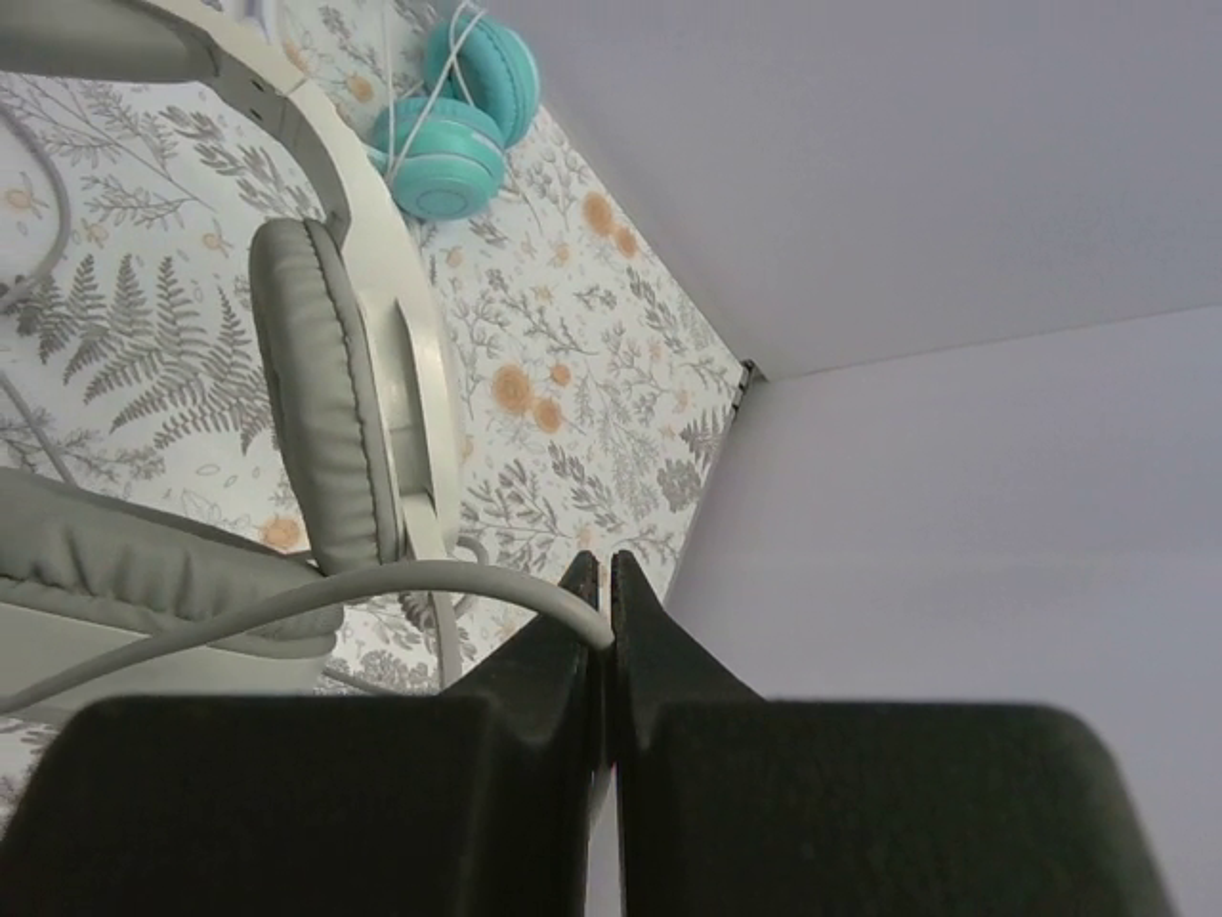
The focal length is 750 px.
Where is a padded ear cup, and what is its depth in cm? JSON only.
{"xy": [308, 310], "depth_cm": 20.5}
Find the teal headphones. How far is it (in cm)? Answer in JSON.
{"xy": [447, 176], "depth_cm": 47.4}
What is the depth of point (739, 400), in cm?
83.9
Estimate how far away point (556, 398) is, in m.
0.622
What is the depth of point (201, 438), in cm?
41.6
